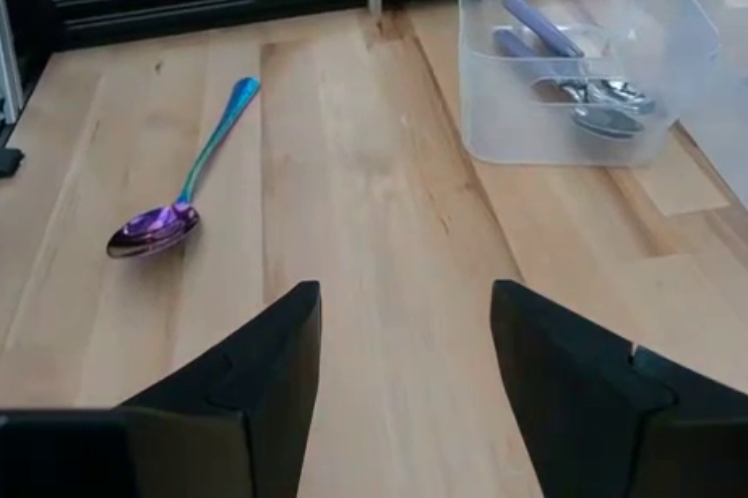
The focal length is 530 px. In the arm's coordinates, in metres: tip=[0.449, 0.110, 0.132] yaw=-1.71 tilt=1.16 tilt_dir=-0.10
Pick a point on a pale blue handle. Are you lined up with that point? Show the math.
Pale blue handle: at (247, 86)
Going straight down, the gripper lands: below the image
Offset right in the image ≈ -0.118 m
Offset up in the image ≈ 0.307 m
Image right, in the arm's axes = (cos(yaw), sin(yaw)) = (cos(-1.71), sin(-1.71)) = (-0.139, -0.990)
Image up, in the arm's axes = (-sin(yaw), cos(yaw)) = (0.990, -0.139)
Move = offset right × image right + offset up × image up = -0.118 × (-0.139, -0.990) + 0.307 × (0.990, -0.139) = (0.320, 0.074) m
Target = tip + move = (0.449, 0.110) + (0.320, 0.074) = (0.769, 0.184) m
Length of the move = √(0.320² + 0.074²) = 0.328 m
Lined up (within 0.02 m)? 0.328 ≥ 0.02, so no
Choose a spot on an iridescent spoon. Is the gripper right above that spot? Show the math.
Iridescent spoon: at (158, 229)
Going straight down, the gripper lands: below the image
Offset right in the image ≈ -0.140 m
Offset up in the image ≈ 0.142 m
Image right, in the arm's axes = (cos(yaw), sin(yaw)) = (cos(-1.71), sin(-1.71)) = (-0.139, -0.990)
Image up, in the arm's axes = (-sin(yaw), cos(yaw)) = (0.990, -0.139)
Move = offset right × image right + offset up × image up = -0.140 × (-0.139, -0.990) + 0.142 × (0.990, -0.139) = (0.160, 0.119) m
Target = tip + move = (0.449, 0.110) + (0.160, 0.119) = (0.609, 0.229) m
Length of the move = √(0.160² + 0.119²) = 0.199 m
Lined up (within 0.02 m)? 0.199 ≥ 0.02, so no
